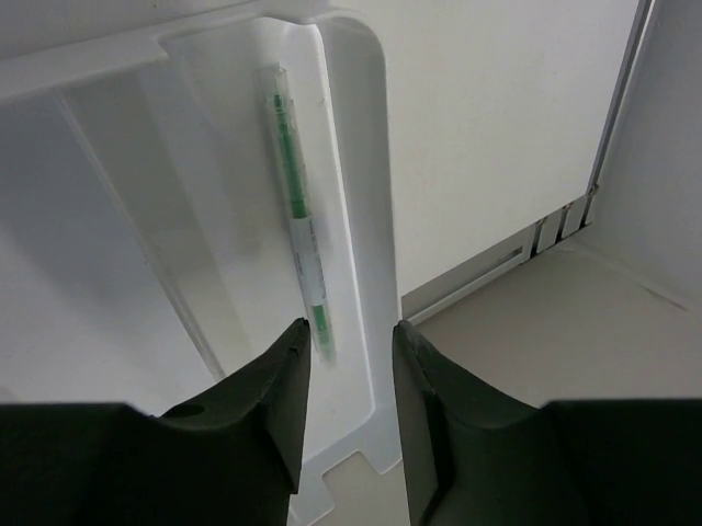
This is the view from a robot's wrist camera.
Could you estimate how far pixel column 528, row 398 is from the camera? I need it in m.
0.304
Which one is more distant from the lens: pixel column 589, row 71 or pixel column 427, row 311?
pixel column 427, row 311
How much farther away does pixel column 306, row 232 sit than pixel column 428, row 359? I need it in m.
0.071
I'm trying to tell which is farther from the camera, pixel column 489, row 16 or pixel column 453, row 388.
pixel column 489, row 16
For the log: distance between pixel column 589, row 71 and pixel column 428, row 359? I need it in m.
0.207
